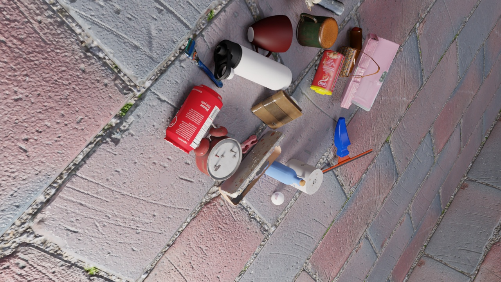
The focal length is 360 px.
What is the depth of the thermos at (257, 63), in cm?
85.5
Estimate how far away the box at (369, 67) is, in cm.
112.8
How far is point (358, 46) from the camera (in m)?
1.141
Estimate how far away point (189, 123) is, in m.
0.743
